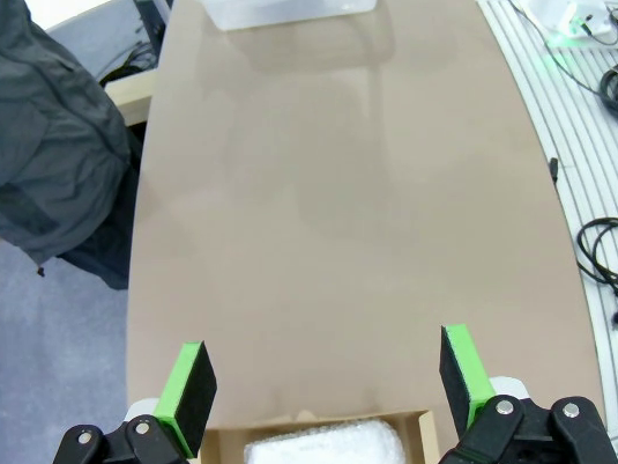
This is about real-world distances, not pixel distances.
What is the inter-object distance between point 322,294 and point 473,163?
27.0 cm

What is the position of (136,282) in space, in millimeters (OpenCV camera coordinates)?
(-237, 70, 543)

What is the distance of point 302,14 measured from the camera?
0.666 meters

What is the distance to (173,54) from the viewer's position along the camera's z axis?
70.0 centimetres

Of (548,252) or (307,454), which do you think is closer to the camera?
(307,454)

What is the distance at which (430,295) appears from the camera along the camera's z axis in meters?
0.485

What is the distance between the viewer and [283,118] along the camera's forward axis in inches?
23.97

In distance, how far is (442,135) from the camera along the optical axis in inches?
22.14

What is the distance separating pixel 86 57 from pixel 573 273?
258.9 cm

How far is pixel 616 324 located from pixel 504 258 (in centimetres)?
28.9

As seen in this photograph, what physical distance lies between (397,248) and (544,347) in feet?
0.735

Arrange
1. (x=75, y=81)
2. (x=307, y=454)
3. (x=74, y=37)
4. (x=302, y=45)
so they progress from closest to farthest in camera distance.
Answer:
(x=307, y=454)
(x=75, y=81)
(x=302, y=45)
(x=74, y=37)

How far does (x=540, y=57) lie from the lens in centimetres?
76.1

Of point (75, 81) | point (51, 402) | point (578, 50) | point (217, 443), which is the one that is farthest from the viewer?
point (51, 402)

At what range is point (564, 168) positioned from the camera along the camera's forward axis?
0.659 m

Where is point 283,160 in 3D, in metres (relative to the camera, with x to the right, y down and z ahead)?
(-0.036, -0.100, 0.582)

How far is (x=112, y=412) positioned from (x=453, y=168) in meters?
1.476

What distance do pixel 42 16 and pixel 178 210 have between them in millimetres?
832

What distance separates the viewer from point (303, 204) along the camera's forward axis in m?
0.553

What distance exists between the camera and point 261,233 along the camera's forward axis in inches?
21.48

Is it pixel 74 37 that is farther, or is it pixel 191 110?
pixel 74 37

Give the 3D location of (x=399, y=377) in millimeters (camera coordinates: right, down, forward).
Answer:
(103, 168, 455)

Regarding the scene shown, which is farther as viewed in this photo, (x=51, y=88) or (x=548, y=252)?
(x=51, y=88)
